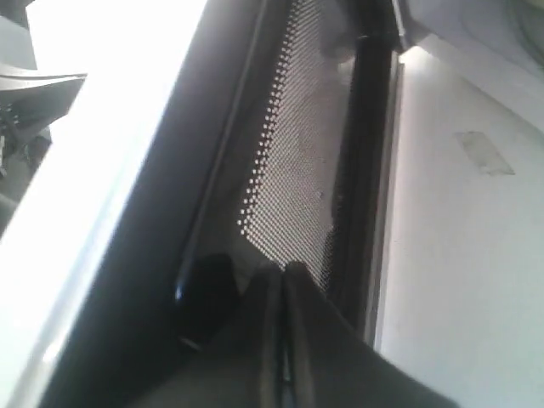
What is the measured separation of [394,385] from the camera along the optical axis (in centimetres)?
6.2

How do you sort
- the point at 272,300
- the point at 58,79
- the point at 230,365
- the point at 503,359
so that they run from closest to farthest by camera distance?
the point at 230,365
the point at 272,300
the point at 503,359
the point at 58,79

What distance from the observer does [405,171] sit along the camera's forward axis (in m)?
0.375

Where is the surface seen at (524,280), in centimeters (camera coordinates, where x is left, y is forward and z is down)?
(-17.7, 29.6, 6.6)

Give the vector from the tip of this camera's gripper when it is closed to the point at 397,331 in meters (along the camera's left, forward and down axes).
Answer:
(-0.091, 0.190, 0.072)

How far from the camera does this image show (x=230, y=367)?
0.070 metres

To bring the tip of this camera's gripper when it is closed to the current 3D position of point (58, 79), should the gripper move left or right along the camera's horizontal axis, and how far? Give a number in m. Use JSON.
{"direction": "left", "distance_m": 0.182}

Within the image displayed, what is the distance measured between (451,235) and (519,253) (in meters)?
0.047

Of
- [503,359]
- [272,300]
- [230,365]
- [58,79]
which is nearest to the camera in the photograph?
[230,365]

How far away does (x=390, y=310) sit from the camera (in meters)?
0.319

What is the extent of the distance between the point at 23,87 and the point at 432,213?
0.349m

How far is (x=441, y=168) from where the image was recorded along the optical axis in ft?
1.191

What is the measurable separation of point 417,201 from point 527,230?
8.1 cm

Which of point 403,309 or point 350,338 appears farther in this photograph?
point 403,309

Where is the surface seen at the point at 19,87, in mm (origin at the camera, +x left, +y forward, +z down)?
(203, 341, -80)

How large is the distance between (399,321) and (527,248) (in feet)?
0.348

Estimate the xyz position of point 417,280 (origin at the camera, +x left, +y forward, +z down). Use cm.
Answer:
(-11.2, 32.2, 7.2)

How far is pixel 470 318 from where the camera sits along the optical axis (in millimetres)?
296

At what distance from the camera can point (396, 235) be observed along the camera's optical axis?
0.348 meters

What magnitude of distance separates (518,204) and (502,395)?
13.9 cm

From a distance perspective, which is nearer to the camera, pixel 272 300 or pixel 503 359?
pixel 272 300

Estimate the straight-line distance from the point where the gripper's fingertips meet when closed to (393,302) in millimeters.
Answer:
228

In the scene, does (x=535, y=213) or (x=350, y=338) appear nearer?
(x=350, y=338)

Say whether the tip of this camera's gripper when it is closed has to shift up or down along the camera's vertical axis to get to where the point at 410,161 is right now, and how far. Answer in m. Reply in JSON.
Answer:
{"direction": "up", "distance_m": 0.056}

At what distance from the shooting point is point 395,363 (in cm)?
30.0

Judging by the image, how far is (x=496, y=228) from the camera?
0.322m
